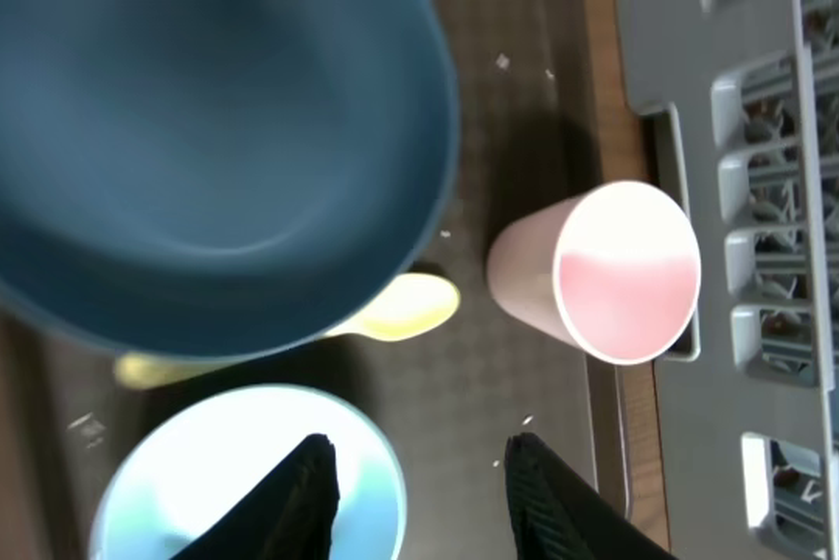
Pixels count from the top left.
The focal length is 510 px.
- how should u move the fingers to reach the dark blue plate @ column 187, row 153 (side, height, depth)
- 106 millimeters left / 23 millimeters up / 163 millimeters forward
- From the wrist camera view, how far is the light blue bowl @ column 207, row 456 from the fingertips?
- About 171 millimeters
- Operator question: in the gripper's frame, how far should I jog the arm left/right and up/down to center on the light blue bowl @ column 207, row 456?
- 95 millimeters left / 101 millimeters down
